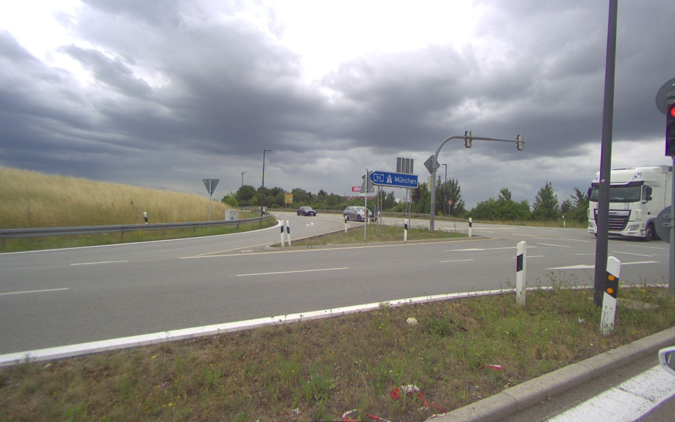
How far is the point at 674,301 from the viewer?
5.35 metres

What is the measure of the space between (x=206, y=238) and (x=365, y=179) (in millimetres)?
7940

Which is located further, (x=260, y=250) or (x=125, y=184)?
(x=125, y=184)

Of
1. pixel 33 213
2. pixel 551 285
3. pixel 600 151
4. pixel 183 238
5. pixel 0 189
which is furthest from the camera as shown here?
pixel 0 189

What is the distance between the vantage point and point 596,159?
533 centimetres

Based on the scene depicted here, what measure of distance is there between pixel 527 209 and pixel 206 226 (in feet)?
126

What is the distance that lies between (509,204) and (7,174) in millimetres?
51125

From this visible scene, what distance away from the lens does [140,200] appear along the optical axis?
24.6 m

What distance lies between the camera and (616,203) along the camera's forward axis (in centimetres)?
1907

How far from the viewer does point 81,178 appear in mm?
33556

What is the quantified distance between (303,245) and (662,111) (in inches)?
412

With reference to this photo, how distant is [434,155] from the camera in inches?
818

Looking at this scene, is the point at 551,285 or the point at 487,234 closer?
the point at 551,285

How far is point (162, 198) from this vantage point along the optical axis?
25992mm

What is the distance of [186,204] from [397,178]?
17423 mm

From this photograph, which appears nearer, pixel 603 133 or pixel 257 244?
pixel 603 133

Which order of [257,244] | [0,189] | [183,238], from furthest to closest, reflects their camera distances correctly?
[0,189]
[183,238]
[257,244]

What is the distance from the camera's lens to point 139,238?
16.2 m

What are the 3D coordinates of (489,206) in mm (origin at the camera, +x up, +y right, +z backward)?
(889, 19269, -44742)

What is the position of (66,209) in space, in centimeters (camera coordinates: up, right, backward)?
(22, -1519, -1920)

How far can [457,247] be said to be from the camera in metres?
13.2

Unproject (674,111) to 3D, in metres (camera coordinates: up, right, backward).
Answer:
(1.71, 5.82, -6.02)

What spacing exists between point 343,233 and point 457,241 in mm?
6825
